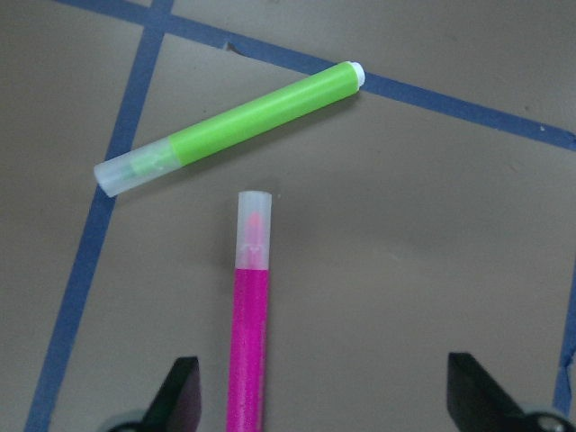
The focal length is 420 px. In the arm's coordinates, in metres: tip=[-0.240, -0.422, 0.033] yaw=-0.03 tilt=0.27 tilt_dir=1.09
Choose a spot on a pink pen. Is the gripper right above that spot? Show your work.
Pink pen: at (253, 238)
Spot straight below the gripper: (306, 350)
Gap right in the picture ≈ -0.025 m
Gap up in the picture ≈ 0.051 m
Picture right, in the arm's axes = (cos(yaw), sin(yaw)) = (cos(-0.03), sin(-0.03)) = (1.000, -0.030)
Picture up, in the arm's axes = (-sin(yaw), cos(yaw)) = (0.030, 1.000)
Move = gap right × picture right + gap up × picture up = -0.025 × (1.000, -0.030) + 0.051 × (0.030, 1.000) = (-0.023, 0.052) m
New position = tip + move = (-0.240, -0.422) + (-0.023, 0.052) = (-0.263, -0.370) m
Distance to move = √((-0.023)² + 0.052²) = 0.057 m
Lined up (within 0.02 m)? 0.057 ≥ 0.02, so no
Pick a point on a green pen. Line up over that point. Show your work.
Green pen: at (328, 85)
Spot straight below the gripper: (306, 350)
Gap right in the picture ≈ 0.011 m
Gap up in the picture ≈ 0.122 m
Picture right, in the arm's axes = (cos(yaw), sin(yaw)) = (cos(-0.03), sin(-0.03)) = (1.000, -0.030)
Picture up, in the arm's axes = (-sin(yaw), cos(yaw)) = (0.030, 1.000)
Move = gap right × picture right + gap up × picture up = 0.011 × (1.000, -0.030) + 0.122 × (0.030, 1.000) = (0.015, 0.122) m
New position = tip + move = (-0.240, -0.422) + (0.015, 0.122) = (-0.225, -0.300) m
Distance to move = √(0.015² + 0.122²) = 0.123 m
Already lined up (within 0.02 m)? 0.123 ≥ 0.02, so no
